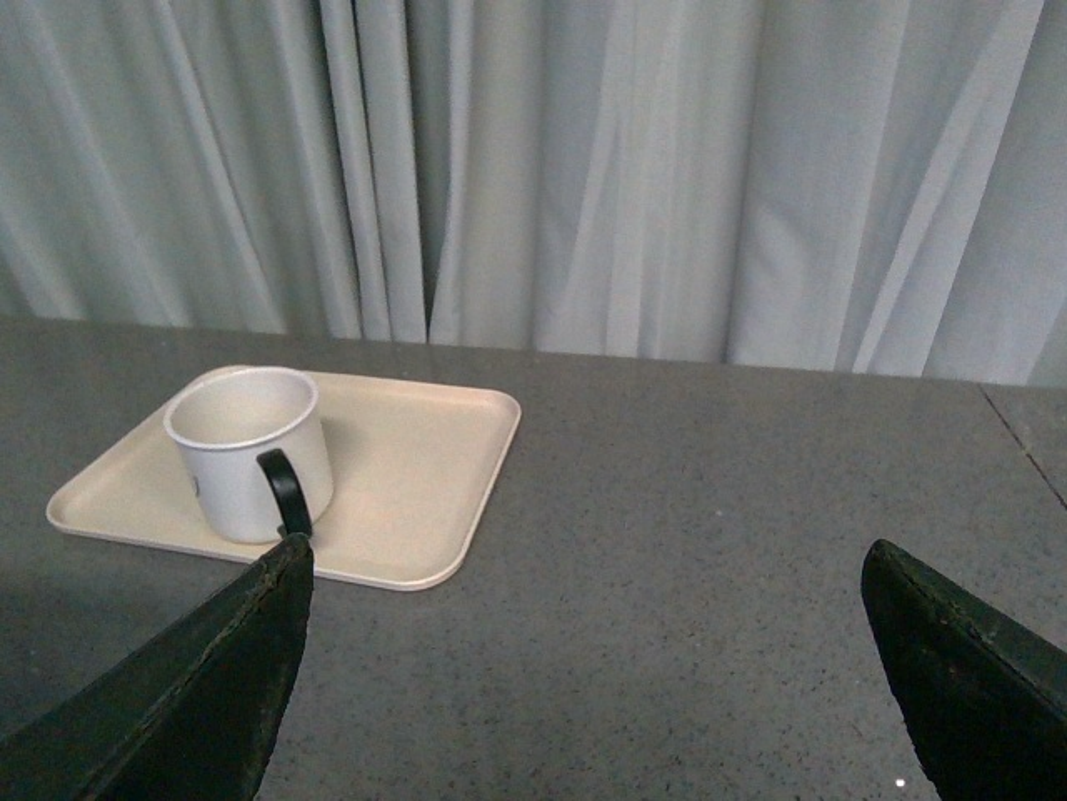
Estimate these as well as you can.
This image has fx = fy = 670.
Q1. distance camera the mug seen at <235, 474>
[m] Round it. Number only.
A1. 0.41

